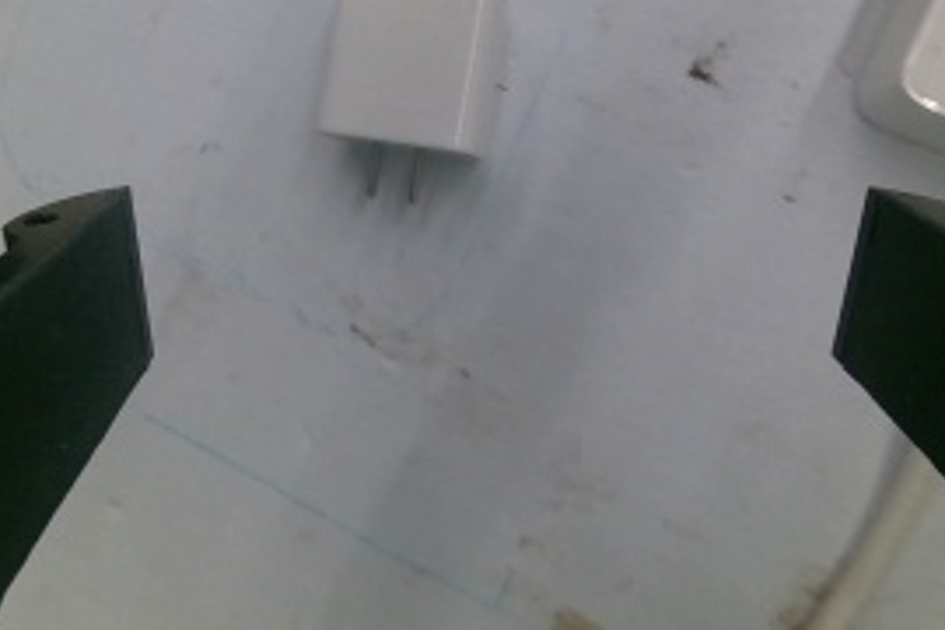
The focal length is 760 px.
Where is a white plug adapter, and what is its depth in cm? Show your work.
Location: (414, 57)
Endpoints: (325, 69), (501, 97)
Span in pixels = sqrt((501 - 325)^2 + (97 - 69)^2) = 178 px
Real span ≈ 5.1 cm
Distance = focal length * real span / span in pixels = 760 * 5.1 / 178 = 21.8 cm
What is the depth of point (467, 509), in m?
0.227
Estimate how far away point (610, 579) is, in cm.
21.8
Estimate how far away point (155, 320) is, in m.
0.250
